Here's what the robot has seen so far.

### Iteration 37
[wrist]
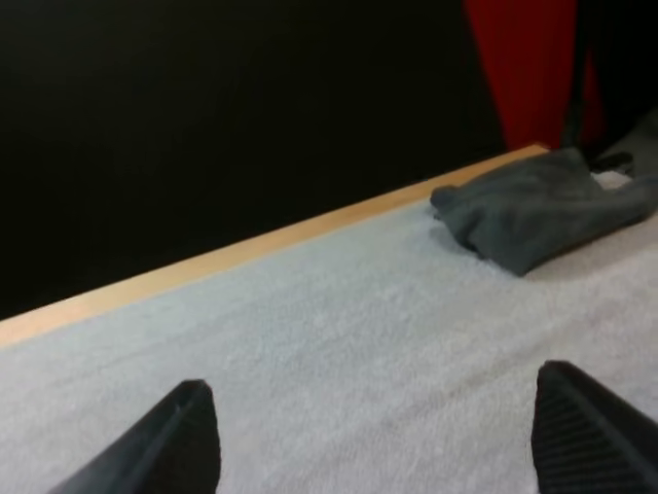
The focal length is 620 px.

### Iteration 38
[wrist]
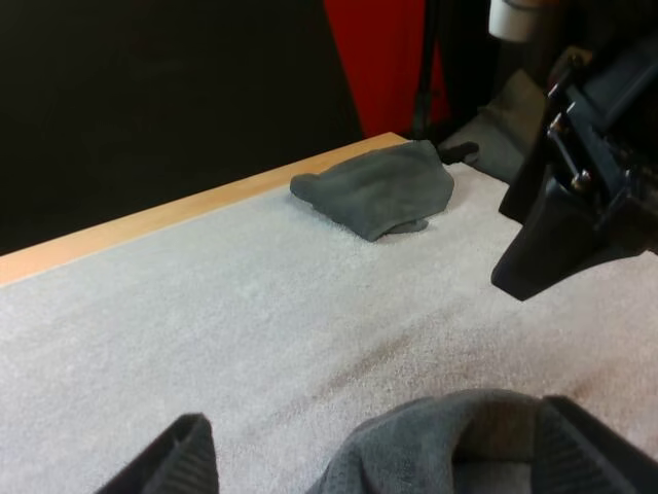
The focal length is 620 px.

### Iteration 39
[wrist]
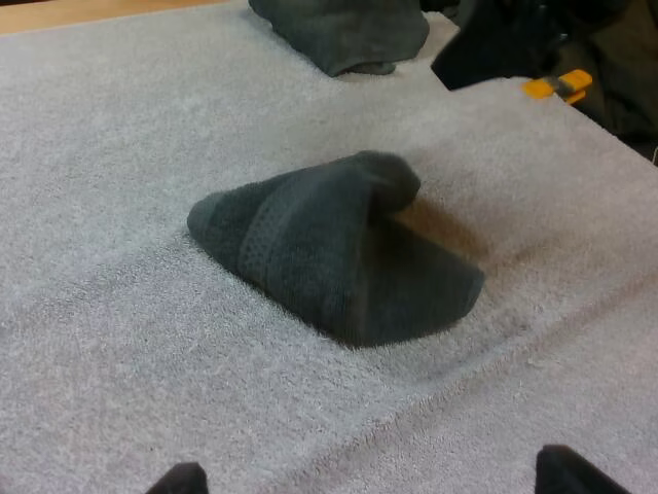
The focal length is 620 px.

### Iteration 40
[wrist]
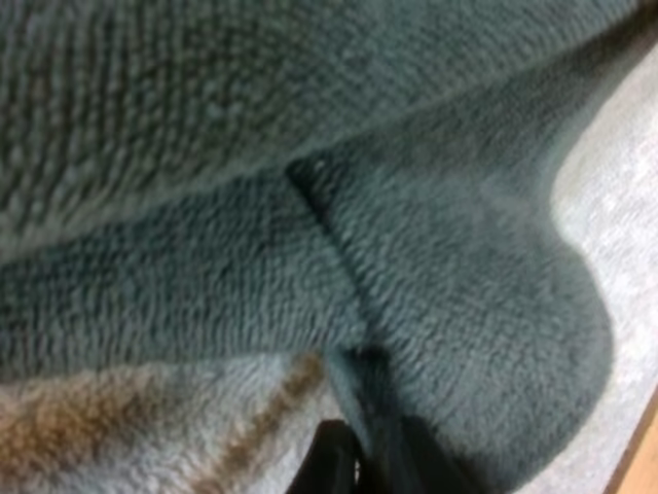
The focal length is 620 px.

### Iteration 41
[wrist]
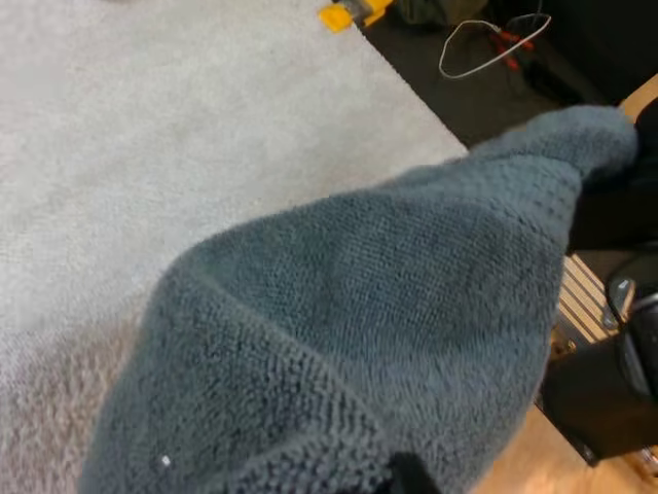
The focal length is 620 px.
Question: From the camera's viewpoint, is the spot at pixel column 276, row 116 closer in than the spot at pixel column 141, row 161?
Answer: no

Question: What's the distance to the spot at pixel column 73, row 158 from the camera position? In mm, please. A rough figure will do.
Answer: 399 mm

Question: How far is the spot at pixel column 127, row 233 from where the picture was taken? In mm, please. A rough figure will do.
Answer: 399 mm

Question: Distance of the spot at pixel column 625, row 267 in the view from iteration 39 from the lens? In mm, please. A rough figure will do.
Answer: 493 mm

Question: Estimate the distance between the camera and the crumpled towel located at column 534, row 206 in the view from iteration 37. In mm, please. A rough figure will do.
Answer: 521 mm

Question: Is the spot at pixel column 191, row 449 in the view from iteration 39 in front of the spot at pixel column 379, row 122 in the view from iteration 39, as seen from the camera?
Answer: yes

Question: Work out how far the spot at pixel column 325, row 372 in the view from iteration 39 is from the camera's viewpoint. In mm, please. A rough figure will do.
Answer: 377 mm

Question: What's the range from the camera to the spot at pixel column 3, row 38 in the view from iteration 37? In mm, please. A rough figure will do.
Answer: 617 mm

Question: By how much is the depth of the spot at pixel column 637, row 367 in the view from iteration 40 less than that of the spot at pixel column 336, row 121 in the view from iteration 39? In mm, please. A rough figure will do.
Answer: 314 mm

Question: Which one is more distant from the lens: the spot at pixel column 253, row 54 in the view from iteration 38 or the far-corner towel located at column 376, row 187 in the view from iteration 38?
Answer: the spot at pixel column 253, row 54 in the view from iteration 38

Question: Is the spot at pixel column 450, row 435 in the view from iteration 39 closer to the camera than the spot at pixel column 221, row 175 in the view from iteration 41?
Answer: yes

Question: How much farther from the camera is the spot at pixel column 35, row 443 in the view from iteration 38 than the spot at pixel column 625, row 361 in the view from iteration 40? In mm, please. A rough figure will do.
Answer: 158 mm

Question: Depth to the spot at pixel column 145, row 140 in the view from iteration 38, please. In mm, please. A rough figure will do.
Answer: 724 mm

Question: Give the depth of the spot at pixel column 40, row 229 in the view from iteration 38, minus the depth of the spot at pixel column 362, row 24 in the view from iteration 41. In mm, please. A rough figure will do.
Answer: 100 mm

